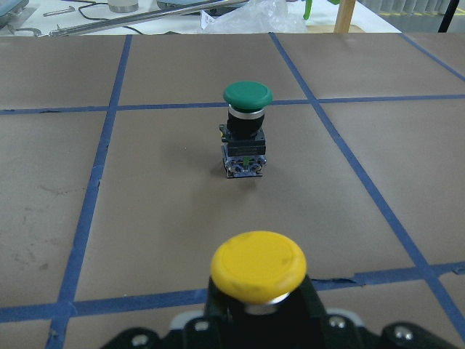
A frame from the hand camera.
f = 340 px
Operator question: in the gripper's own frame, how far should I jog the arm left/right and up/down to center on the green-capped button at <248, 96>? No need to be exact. left 1 millimetre, up 109 millimetres
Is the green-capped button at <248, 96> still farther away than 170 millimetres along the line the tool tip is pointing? nope
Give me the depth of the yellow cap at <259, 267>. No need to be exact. 138 millimetres
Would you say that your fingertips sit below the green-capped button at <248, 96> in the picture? yep
